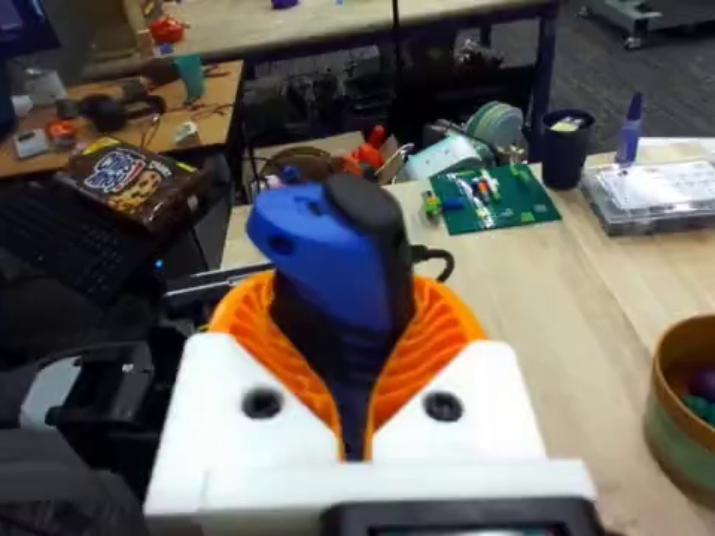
The mustard bucket seen at (688,445) has a depth from the camera of 44.5 centimeters.
The surface at (459,58) has a depth from the camera of 238.9 centimeters.
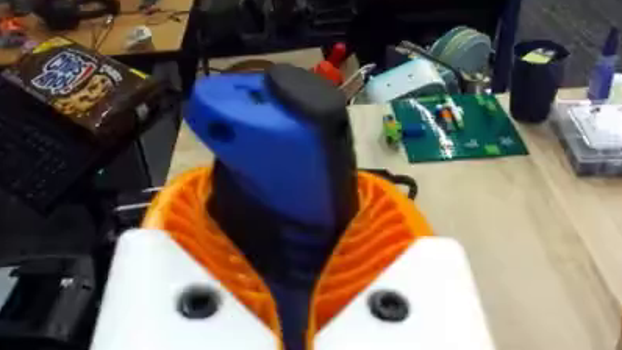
The surface at (82,2) has a depth from the camera of 161.7 centimeters.
The surface at (586,36) has a depth from the camera of 296.0 centimeters.
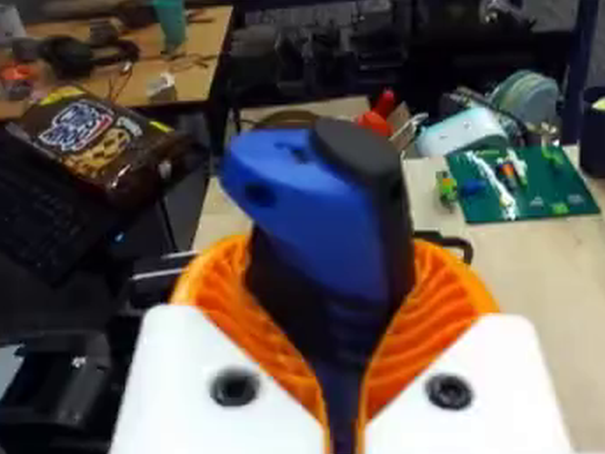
The surface at (74,396) has a depth from the camera of 37.8 centimeters.
The surface at (101,446) has a depth from the camera of 36.4 centimeters.
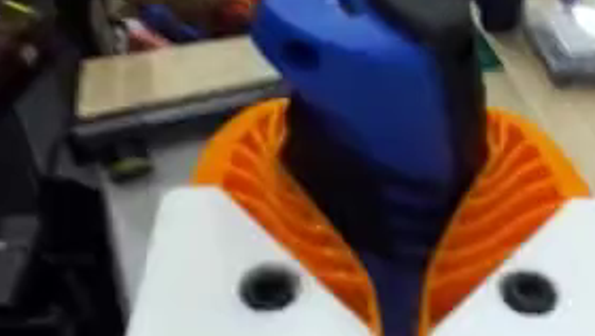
The surface at (166,54) has a depth from the camera of 102.8 centimeters.
The surface at (160,26) has a depth from the camera of 122.8 centimeters.
